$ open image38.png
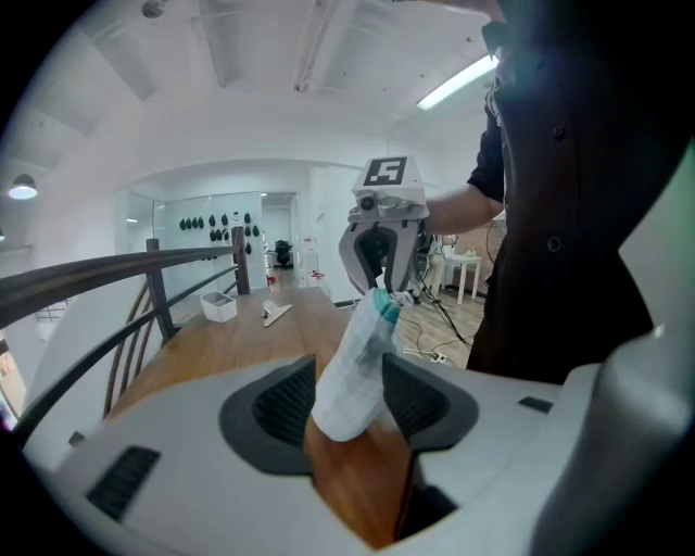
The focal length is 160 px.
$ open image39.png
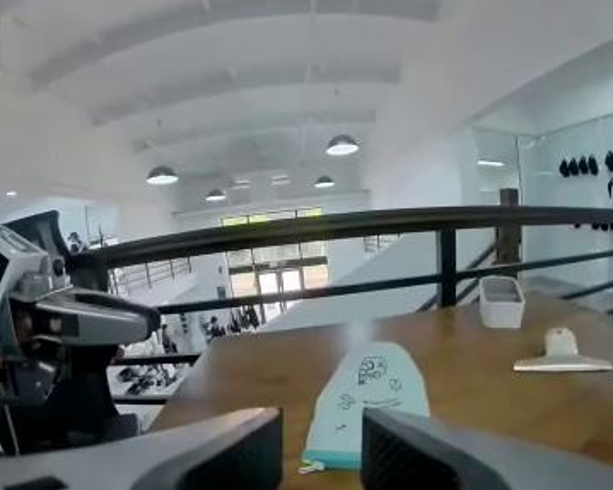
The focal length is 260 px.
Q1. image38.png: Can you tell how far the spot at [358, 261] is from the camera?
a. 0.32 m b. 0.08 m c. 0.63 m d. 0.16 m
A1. d.

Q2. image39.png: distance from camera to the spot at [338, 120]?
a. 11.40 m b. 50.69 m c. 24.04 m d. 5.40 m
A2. d.

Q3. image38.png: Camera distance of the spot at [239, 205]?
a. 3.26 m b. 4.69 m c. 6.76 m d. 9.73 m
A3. a.

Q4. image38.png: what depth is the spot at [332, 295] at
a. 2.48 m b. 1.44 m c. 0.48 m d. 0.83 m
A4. a.

